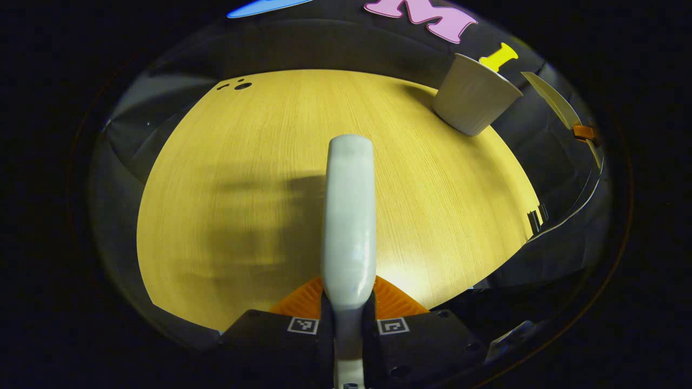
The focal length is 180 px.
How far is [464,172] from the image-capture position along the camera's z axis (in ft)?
0.981

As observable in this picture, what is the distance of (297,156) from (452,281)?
317 mm

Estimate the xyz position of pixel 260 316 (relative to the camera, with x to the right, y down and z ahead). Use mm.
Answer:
(-45, 71, 62)

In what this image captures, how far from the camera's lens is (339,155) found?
0.430 ft

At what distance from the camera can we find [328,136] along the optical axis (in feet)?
0.918

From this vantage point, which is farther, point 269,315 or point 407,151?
point 407,151

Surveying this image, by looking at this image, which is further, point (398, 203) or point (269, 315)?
point (398, 203)

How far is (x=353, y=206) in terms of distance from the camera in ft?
0.381

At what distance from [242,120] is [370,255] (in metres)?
0.359

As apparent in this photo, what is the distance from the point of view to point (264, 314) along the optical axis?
65 mm

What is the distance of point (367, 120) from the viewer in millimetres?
322

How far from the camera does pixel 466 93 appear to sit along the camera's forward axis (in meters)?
0.268

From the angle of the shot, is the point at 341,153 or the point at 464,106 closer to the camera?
the point at 341,153

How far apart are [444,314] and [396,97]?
0.545 meters

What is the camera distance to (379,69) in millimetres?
485

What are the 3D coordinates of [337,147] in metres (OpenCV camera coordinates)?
(-0.007, -0.046, 0.134)

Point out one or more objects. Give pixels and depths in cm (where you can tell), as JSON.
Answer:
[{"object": "dustpan", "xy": [556, 106]}, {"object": "bin", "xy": [473, 100], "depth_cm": 26.9}, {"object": "white broom", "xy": [349, 215], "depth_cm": 11.4}, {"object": "yellow desktop", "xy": [259, 161], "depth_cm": 23.2}]

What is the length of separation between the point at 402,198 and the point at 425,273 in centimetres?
12.5
